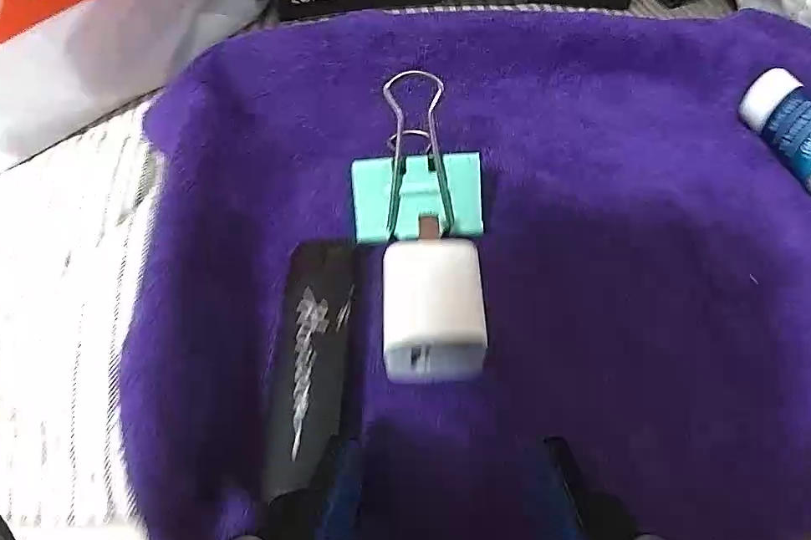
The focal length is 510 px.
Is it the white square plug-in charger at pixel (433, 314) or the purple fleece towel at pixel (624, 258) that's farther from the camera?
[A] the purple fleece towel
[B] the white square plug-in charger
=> A
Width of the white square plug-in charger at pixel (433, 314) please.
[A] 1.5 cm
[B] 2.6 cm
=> B
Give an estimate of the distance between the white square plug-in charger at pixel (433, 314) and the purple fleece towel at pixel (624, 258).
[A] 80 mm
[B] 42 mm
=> A
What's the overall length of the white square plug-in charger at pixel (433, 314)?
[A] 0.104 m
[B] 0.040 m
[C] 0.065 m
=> B
